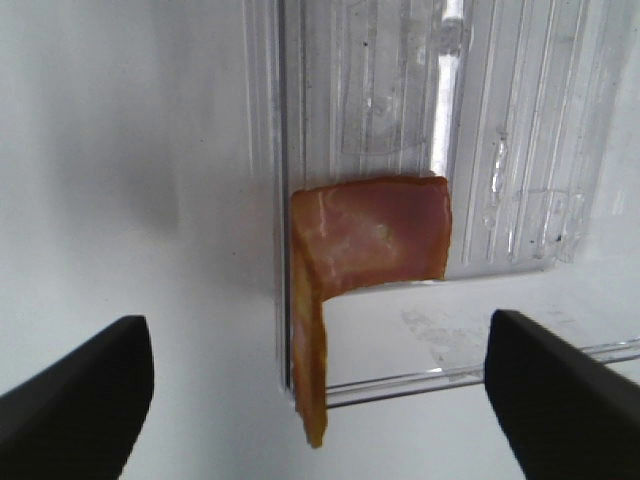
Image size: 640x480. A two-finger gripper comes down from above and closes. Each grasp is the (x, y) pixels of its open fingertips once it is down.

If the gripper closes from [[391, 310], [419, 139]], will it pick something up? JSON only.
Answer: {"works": false, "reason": "blocked"}

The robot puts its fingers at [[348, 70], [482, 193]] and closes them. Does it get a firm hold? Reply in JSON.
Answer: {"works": false, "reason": "misses"}

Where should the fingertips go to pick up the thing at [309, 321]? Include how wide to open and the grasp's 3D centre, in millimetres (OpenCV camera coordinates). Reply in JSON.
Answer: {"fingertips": [[211, 253], [363, 348]], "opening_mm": 54, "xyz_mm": [-7, 24, 134]}

